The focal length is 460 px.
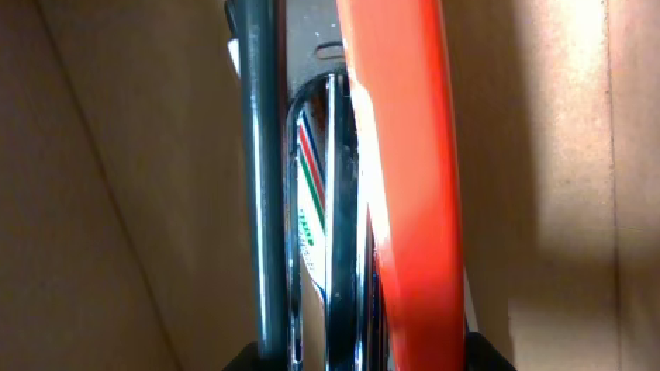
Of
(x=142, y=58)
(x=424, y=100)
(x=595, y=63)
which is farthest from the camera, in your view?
(x=142, y=58)

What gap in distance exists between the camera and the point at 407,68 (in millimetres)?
73

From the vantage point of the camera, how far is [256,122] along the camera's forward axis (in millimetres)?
81

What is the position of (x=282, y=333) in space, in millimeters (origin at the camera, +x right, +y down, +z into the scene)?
(-9, 28, 86)

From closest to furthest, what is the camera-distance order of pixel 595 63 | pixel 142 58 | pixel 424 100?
pixel 424 100, pixel 595 63, pixel 142 58

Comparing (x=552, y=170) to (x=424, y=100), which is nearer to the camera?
(x=424, y=100)

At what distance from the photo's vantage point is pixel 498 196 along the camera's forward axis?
11.1cm

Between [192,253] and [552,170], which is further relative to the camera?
[192,253]

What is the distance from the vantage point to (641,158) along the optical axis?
0.334ft

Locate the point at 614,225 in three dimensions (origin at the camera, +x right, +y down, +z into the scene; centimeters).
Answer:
(7.1, 1.0, 10.8)

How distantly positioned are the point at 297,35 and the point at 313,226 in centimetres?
4.1

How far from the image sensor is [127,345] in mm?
135

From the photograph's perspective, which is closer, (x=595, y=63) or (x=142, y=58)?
(x=595, y=63)

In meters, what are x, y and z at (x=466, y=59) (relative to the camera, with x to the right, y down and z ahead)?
(0.031, -0.029, 0.104)

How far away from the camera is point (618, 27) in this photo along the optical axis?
9.5cm

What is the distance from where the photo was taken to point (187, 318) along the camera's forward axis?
0.140 m

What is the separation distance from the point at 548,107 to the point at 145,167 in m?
0.104

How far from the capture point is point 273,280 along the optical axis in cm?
8.5

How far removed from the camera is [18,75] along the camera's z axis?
0.123 m

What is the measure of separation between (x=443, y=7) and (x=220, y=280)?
9.4 centimetres

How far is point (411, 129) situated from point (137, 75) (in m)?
0.079

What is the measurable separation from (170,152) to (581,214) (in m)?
0.107
